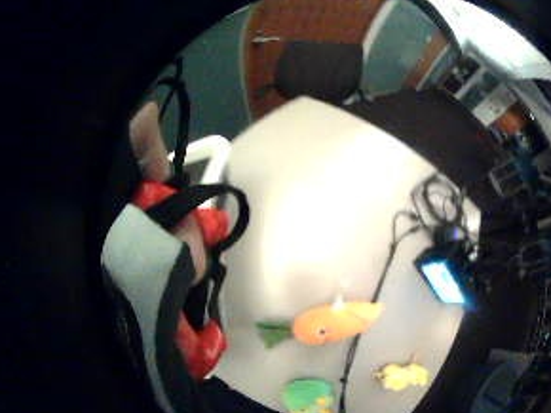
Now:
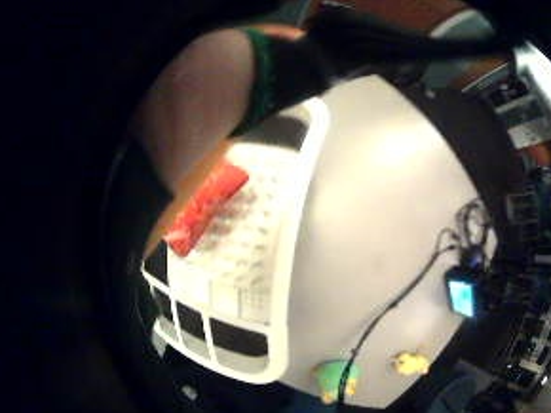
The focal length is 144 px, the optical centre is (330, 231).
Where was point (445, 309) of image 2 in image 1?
[432, 302]
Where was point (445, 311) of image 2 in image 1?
[432, 304]
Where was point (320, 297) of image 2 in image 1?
[272, 313]
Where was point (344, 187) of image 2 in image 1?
[279, 202]
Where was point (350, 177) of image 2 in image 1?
[284, 193]
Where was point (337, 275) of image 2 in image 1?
[284, 287]
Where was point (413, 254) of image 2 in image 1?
[367, 250]
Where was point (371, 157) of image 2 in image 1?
[303, 168]
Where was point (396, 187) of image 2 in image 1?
[332, 189]
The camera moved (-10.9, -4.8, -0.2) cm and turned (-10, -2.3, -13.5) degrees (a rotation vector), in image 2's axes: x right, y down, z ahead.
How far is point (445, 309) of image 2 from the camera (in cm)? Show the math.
In image 1: (432, 302)
Lens distortion: too large to triangulate
Depth ≈ 30.7 cm
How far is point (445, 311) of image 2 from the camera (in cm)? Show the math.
In image 1: (432, 304)
Lens distortion: too large to triangulate
Depth ≈ 30.6 cm
